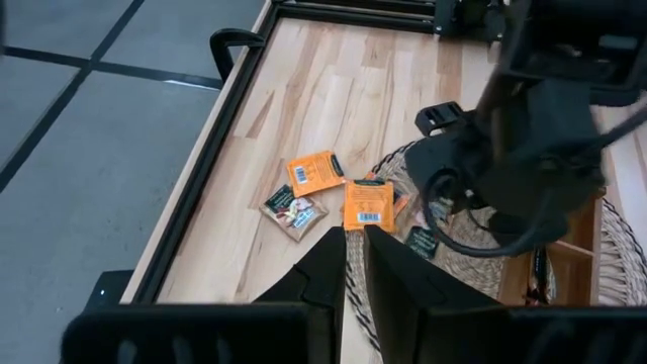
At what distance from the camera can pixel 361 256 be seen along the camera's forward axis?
41.9 centimetres

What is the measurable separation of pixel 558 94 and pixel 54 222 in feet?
5.799

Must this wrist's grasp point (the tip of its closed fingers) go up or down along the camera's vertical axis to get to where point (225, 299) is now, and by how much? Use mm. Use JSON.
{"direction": "down", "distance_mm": 122}

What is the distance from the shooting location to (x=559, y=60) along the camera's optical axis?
19.2cm

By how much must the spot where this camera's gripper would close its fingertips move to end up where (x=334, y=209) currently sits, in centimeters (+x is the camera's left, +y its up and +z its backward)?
(-0.2, -1.5, -34.5)

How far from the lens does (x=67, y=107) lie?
5.516 feet

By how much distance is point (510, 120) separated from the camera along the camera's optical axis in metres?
0.203

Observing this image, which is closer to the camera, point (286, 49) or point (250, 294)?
point (250, 294)

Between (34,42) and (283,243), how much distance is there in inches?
95.33

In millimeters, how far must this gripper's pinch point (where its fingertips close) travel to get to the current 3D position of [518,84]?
167

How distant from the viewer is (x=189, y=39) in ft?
6.252

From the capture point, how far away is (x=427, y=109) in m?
0.366

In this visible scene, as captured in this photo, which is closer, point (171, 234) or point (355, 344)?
point (355, 344)

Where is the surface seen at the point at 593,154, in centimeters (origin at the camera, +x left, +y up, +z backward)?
(-14.5, 1.7, -17.5)

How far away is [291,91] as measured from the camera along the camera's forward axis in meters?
0.561

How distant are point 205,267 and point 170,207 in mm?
100

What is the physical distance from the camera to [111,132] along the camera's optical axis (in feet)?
5.239

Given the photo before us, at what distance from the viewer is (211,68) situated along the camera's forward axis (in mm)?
1788

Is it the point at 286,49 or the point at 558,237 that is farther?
the point at 286,49

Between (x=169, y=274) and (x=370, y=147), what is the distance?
33.0cm

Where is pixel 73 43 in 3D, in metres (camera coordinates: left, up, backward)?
(1.491, 0.834, -1.914)

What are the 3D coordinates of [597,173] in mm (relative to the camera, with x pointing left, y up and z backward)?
(-154, 7, -183)

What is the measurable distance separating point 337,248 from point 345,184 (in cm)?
38.5

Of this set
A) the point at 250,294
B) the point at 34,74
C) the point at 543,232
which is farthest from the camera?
the point at 34,74

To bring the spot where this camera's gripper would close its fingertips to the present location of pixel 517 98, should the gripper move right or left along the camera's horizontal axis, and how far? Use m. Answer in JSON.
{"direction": "right", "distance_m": 0.111}

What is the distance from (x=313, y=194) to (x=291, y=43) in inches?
12.68

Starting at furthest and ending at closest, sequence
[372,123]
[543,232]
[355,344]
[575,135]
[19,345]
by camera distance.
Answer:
1. [19,345]
2. [372,123]
3. [355,344]
4. [543,232]
5. [575,135]
